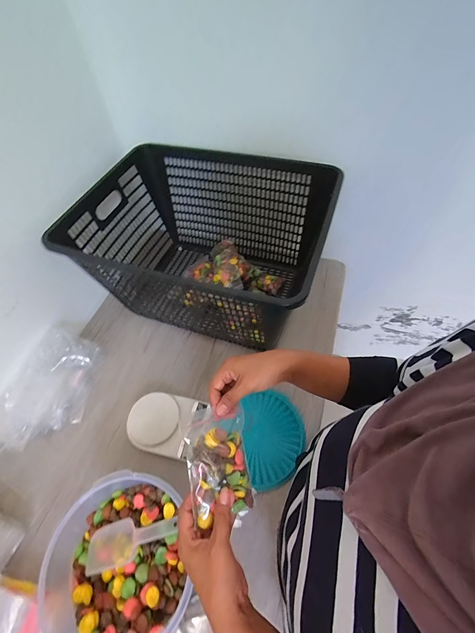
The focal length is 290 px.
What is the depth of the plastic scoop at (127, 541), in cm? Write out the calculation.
Edges: (86, 557), (177, 524)
Physical size ≈ 14.5 cm
Apparent size = √((177 − 86)² + (557 − 524)²) = 97 px
Distance from the camera = focal length × physical size / apparent size = 290 × 14.5 / 97 = 43.4 cm
